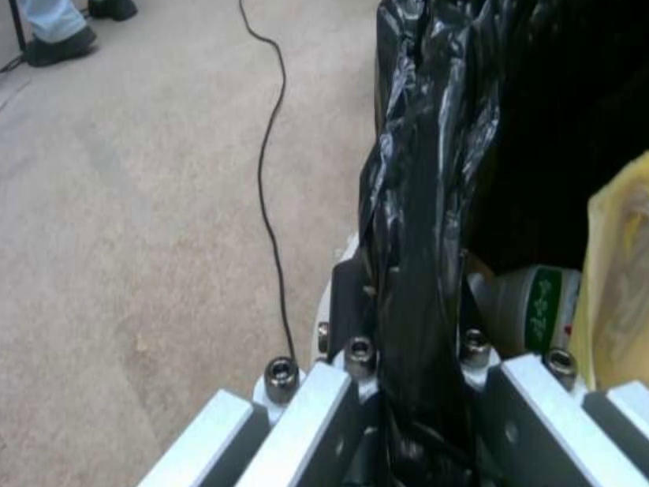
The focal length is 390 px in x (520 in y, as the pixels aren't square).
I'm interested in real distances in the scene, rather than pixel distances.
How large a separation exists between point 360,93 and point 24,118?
35.80 inches

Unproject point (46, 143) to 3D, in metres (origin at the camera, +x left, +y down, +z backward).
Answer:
(0.683, -0.184, -0.961)

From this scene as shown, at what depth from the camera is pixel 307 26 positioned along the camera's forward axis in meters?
1.138

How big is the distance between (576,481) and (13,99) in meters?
1.474

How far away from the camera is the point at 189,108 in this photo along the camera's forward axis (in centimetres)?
95.5

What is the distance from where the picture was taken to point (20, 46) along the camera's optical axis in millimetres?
1252

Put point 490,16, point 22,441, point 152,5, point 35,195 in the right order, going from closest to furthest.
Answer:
point 490,16, point 22,441, point 35,195, point 152,5

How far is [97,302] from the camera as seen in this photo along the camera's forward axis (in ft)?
2.048

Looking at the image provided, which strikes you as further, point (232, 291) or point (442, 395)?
point (232, 291)

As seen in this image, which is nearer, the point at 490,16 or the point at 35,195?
the point at 490,16

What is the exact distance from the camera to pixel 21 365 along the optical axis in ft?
1.887

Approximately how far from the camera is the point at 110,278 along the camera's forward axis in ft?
2.144

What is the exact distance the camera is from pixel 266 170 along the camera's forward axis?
76.2 centimetres

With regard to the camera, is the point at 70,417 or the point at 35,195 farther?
the point at 35,195

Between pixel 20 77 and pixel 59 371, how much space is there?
1.036 m

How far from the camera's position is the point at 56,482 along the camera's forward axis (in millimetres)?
463

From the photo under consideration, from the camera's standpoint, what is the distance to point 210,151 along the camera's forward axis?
83.0 centimetres

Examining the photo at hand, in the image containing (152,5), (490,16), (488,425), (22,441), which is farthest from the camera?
(152,5)

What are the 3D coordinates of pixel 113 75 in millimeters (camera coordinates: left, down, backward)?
(614, -367, -1143)

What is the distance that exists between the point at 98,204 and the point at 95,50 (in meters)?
0.703

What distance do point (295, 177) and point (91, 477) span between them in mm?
468

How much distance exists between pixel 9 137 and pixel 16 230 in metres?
0.361

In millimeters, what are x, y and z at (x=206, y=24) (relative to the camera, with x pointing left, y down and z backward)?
(385, -534, -1271)
